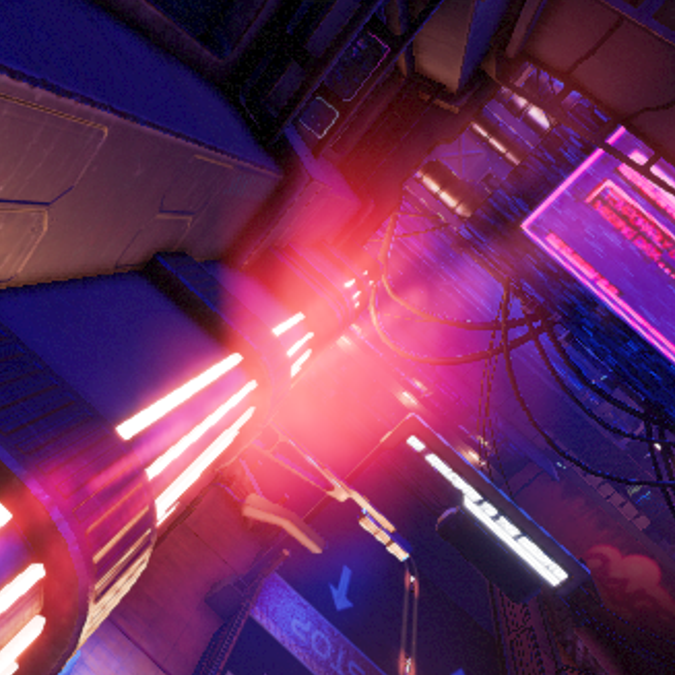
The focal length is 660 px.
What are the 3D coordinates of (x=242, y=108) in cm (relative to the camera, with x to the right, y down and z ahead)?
(-58, -131, 395)

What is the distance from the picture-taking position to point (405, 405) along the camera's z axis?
39.4 metres

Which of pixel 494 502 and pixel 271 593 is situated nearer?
pixel 494 502

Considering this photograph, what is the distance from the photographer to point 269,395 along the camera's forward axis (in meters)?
3.11

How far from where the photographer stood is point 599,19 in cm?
653

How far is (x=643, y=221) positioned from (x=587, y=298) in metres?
1.77

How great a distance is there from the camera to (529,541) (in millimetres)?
15298

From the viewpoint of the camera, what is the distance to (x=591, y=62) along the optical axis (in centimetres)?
763

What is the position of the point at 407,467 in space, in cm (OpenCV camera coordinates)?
(381, 767, 3873)

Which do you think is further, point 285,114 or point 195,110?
point 285,114

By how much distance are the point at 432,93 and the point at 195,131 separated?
6835 millimetres

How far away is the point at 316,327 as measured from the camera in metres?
4.66

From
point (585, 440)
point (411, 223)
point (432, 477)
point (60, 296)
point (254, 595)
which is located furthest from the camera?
point (585, 440)

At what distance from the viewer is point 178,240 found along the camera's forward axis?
10.7ft

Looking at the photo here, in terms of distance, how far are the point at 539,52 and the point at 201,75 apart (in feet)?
19.2

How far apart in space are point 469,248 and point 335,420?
20308 mm

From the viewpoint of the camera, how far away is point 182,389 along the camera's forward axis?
2.34 meters

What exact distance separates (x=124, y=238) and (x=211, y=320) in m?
0.63

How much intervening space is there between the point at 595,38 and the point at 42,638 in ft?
23.8

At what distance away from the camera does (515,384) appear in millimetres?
16047

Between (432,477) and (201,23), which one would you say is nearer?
(201,23)

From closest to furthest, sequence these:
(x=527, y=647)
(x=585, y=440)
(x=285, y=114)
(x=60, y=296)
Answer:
(x=60, y=296)
(x=285, y=114)
(x=527, y=647)
(x=585, y=440)

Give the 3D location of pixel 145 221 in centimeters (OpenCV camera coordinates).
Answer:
(-80, -47, 269)
